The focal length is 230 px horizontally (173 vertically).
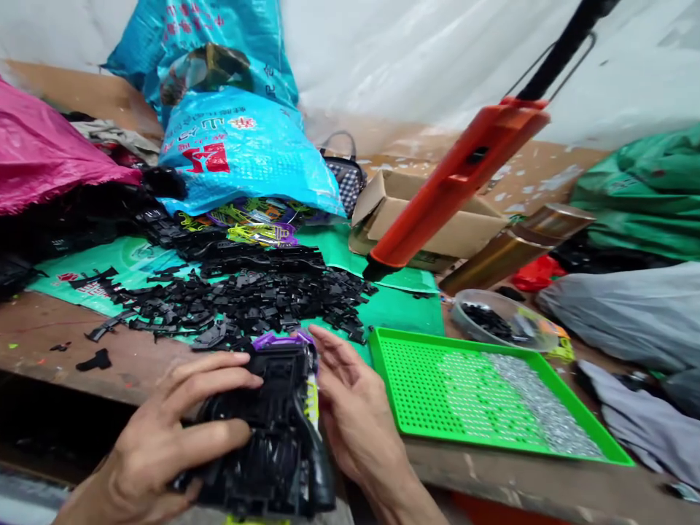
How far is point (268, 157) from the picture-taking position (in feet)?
1.519

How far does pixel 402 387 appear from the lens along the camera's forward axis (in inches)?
12.69

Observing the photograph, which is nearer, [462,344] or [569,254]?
[462,344]

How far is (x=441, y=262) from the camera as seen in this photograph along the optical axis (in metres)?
0.595

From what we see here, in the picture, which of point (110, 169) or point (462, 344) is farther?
point (462, 344)

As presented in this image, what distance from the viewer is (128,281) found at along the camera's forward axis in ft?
0.947

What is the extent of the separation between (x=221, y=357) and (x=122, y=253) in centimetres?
41.2

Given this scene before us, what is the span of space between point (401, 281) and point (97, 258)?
609 millimetres

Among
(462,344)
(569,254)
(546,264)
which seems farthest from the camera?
(569,254)

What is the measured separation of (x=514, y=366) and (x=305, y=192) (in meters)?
0.523

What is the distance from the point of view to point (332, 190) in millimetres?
553

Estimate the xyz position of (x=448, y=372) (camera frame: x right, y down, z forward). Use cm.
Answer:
(12.8, 20.3, 37.3)

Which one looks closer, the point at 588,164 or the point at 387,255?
the point at 387,255

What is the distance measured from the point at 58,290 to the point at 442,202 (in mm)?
528

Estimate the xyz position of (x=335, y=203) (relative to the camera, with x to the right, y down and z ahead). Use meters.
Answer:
(-0.038, -0.181, 0.535)

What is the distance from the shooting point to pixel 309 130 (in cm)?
65.9

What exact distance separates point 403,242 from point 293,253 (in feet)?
0.899

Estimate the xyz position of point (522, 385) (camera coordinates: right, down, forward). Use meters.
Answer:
(0.227, 0.227, 0.404)

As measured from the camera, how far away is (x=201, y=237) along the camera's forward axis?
0.402m

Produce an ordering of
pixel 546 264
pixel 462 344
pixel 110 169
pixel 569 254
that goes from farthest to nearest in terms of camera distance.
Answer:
pixel 569 254 → pixel 546 264 → pixel 462 344 → pixel 110 169

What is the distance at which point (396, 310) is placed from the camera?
459mm

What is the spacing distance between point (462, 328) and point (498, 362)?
0.071 metres

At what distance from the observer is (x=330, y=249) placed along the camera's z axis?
54.6 cm
